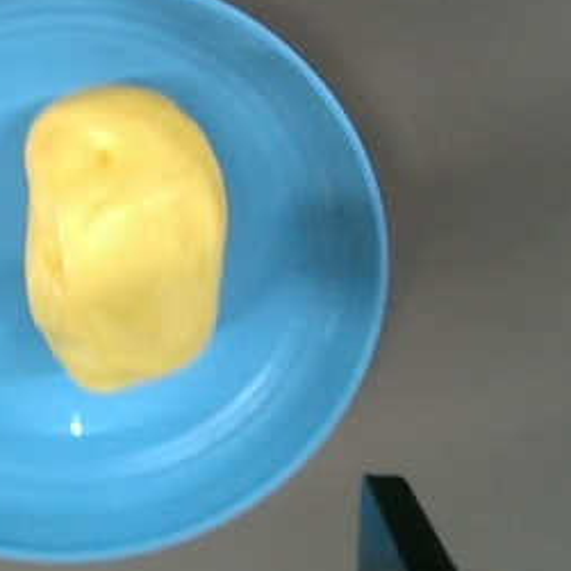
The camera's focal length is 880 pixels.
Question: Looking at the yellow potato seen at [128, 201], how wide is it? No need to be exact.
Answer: approx. 55 mm

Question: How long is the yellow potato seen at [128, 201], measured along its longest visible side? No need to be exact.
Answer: approx. 85 mm

